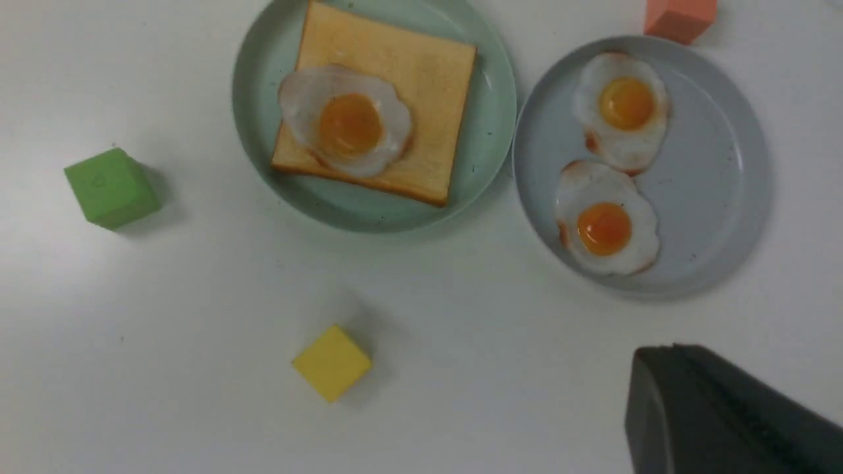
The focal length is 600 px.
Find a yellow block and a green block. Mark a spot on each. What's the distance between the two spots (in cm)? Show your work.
Yellow block: at (330, 361), depth ≈ 35.5 cm
Green block: at (111, 187), depth ≈ 34.8 cm
Difference across the image ≈ 16.2 cm
Depth difference = 35.5 − 34.8 = 0.7 cm
Total distance = √(difference across the image² + depth difference²) = √(16.2² + 0.7²) = 16.2 cm
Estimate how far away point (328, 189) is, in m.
0.397
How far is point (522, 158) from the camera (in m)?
0.413
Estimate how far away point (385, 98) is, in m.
0.384
